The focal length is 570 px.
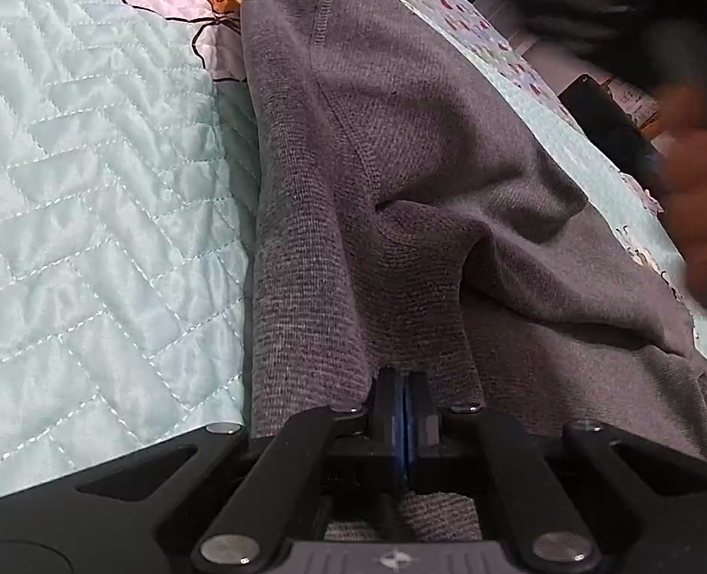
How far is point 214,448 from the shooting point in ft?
0.278

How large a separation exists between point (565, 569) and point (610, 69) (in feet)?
0.714

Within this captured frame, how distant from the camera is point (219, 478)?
8.0cm

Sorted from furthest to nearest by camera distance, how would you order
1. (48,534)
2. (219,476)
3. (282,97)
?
(282,97), (219,476), (48,534)

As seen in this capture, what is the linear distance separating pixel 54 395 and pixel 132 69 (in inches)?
5.20

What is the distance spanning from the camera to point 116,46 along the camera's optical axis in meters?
0.183

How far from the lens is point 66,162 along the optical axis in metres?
0.134

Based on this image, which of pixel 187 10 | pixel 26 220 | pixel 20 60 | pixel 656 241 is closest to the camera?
pixel 26 220

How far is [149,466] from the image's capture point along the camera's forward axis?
3.07 inches

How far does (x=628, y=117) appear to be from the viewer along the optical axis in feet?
5.761

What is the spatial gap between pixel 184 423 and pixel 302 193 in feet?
0.260

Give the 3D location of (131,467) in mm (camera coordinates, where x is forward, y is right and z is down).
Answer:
(76, -33, 27)

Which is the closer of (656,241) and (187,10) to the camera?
(187,10)

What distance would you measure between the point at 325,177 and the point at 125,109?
70 mm

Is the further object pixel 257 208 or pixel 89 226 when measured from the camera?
pixel 257 208

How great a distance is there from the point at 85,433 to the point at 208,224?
0.259ft

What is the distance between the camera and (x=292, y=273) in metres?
0.149

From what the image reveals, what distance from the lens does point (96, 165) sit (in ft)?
0.466

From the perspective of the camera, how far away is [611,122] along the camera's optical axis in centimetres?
173.4

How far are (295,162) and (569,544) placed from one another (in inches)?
5.51

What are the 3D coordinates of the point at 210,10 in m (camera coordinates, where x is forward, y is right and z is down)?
(0.257, -0.075, -0.139)

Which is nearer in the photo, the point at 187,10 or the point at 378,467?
the point at 378,467

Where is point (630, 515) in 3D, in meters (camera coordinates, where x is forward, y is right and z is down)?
(0.061, 0.034, 0.030)
